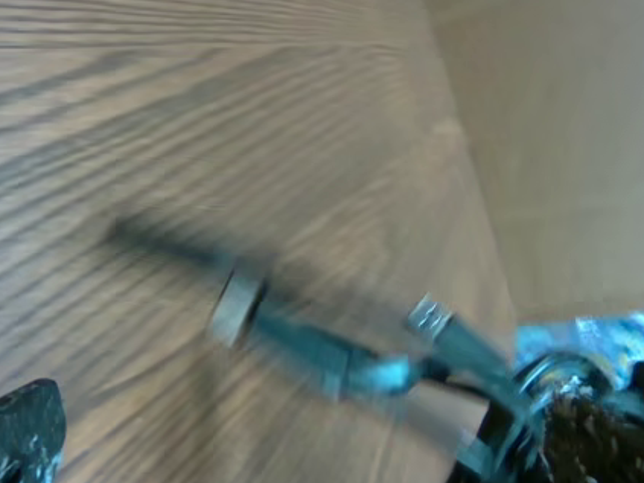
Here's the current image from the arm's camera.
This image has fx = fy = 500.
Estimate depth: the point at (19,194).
~6.4 inches
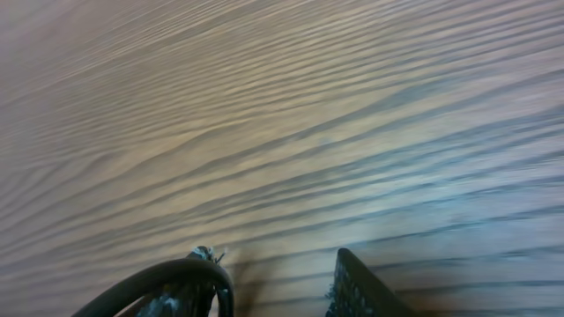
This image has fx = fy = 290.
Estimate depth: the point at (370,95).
~4.8 inches
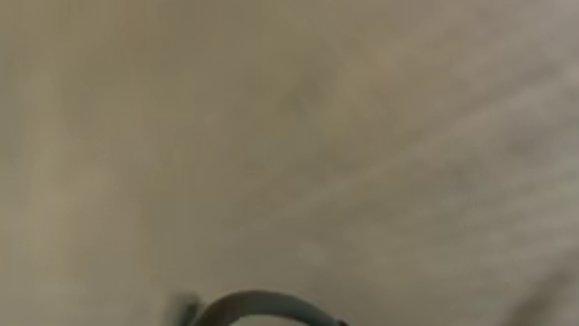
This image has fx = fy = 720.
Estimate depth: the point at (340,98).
~12.2 inches
